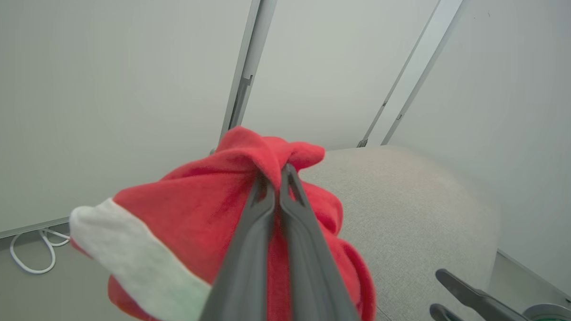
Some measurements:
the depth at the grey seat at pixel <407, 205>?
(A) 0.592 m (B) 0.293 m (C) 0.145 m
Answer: (A) 0.592 m
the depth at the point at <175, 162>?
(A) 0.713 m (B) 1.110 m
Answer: (A) 0.713 m
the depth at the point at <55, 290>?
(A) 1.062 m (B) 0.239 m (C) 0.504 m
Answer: (C) 0.504 m
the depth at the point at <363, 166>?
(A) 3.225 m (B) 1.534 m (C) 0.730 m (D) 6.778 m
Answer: (C) 0.730 m
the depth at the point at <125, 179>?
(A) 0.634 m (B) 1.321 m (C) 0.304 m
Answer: (A) 0.634 m
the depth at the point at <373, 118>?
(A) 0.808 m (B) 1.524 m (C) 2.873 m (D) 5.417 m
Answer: (B) 1.524 m
